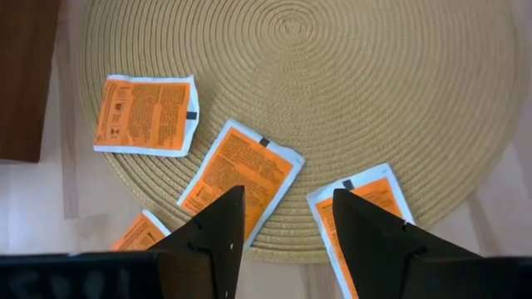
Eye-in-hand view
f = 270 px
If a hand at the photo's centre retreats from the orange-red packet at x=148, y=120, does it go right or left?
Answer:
right
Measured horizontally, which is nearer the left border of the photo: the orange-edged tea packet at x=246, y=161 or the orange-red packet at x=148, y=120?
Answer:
the orange-red packet
